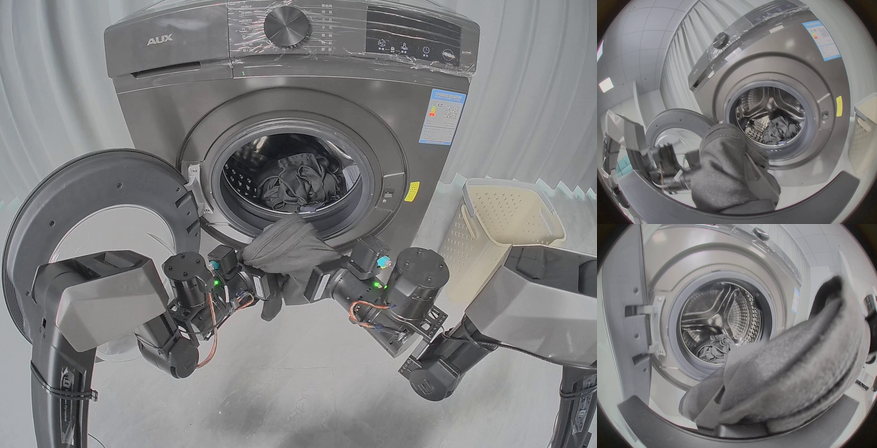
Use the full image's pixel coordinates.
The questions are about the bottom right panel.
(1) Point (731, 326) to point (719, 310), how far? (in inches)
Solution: around 5.0 inches
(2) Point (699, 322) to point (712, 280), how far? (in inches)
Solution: around 12.2 inches
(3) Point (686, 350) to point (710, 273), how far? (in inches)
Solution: around 8.5 inches
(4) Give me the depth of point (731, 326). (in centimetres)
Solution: around 49.2 centimetres
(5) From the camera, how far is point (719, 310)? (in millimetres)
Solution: around 418 millimetres
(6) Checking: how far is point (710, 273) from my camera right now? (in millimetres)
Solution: around 121 millimetres
